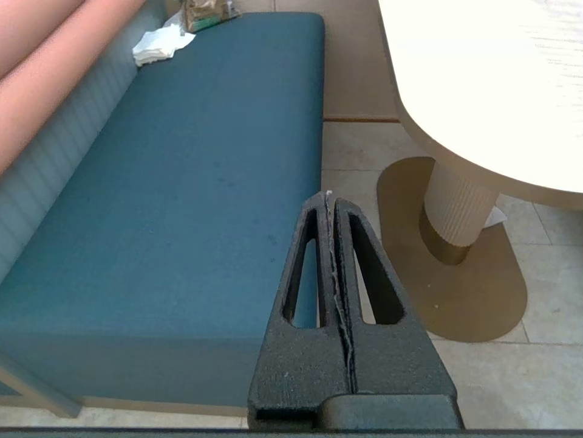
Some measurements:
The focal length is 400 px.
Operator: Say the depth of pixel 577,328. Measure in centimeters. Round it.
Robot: 110 cm
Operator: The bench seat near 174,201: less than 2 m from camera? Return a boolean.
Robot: True
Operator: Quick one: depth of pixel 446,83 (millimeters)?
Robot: 445 mm
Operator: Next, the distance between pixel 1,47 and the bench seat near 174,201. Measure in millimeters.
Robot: 336 mm
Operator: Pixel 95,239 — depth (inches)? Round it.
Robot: 27 in
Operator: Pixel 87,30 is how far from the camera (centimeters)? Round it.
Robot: 77 cm
